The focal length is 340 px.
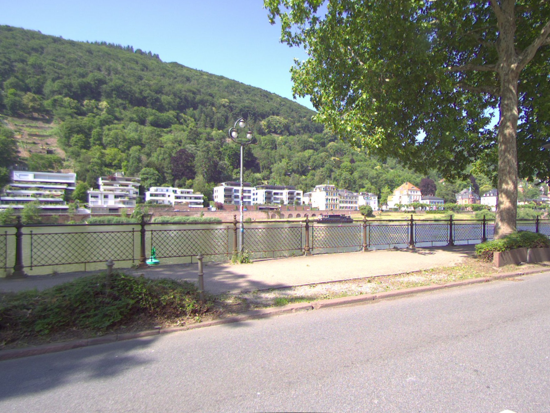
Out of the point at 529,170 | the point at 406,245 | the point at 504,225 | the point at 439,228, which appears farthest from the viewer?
the point at 529,170

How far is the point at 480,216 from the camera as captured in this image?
51.1ft

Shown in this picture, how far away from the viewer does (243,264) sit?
898cm

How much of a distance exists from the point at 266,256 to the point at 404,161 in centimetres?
653

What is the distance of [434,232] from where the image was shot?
14034mm

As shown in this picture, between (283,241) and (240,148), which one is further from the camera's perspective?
(283,241)

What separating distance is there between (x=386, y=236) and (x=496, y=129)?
5.11 m

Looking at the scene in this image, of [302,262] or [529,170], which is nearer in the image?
[302,262]

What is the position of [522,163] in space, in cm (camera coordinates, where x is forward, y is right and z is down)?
(2133, 1624, -272)

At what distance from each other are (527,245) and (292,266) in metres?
7.29

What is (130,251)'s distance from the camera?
873cm

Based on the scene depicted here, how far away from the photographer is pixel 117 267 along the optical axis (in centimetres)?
865

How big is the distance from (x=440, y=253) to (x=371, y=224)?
8.28 ft

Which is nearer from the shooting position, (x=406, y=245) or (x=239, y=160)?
(x=239, y=160)

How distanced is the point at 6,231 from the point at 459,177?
1908 cm

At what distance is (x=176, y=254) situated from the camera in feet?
30.3

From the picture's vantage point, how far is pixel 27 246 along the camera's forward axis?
7766 mm

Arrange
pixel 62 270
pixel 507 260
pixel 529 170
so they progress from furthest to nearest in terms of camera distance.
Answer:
pixel 529 170, pixel 507 260, pixel 62 270

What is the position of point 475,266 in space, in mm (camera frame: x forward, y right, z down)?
(8963, 5482, 1592)

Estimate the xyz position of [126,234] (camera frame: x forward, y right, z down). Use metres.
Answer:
(8.72, -3.72, 0.67)

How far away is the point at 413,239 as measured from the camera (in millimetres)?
13532

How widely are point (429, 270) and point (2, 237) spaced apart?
10041 millimetres

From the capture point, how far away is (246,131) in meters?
9.71
